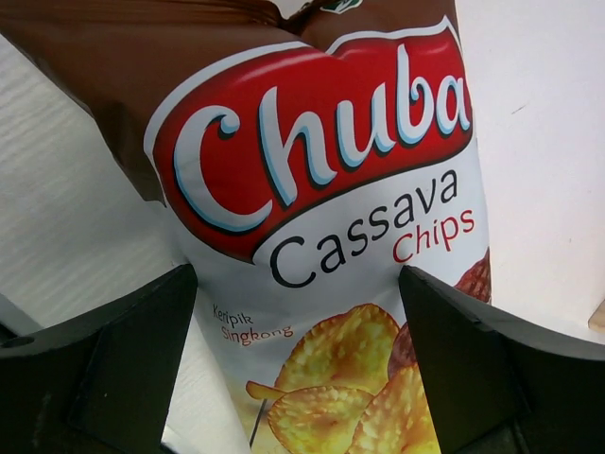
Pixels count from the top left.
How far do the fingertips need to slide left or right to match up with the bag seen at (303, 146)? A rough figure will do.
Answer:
right 2 millimeters
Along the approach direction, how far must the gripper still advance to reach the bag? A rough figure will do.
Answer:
8 millimeters
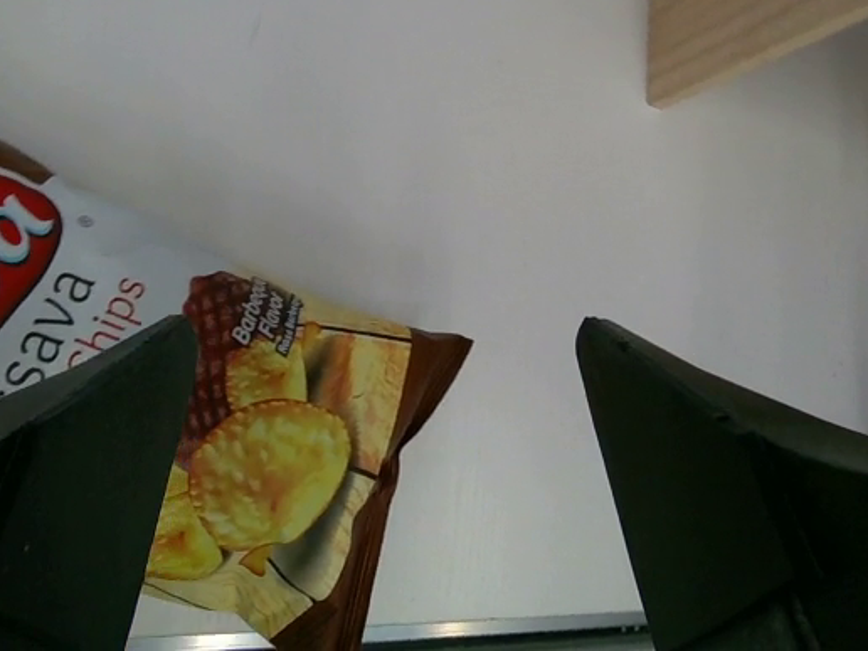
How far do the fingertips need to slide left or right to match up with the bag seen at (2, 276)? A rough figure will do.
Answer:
left 145 millimeters
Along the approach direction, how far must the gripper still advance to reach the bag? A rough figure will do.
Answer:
66 millimeters
